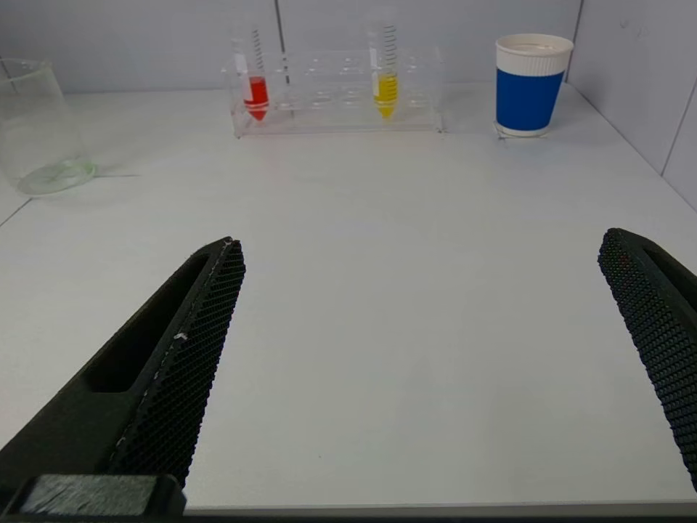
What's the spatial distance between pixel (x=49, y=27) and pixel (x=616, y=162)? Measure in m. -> 0.741 metres
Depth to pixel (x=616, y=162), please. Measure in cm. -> 45.1 centimetres
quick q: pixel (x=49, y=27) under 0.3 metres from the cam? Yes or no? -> no
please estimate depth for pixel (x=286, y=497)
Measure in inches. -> 8.6 inches
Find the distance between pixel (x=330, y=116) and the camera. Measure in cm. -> 55.1 centimetres
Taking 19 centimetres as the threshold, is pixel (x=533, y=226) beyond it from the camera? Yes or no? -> yes
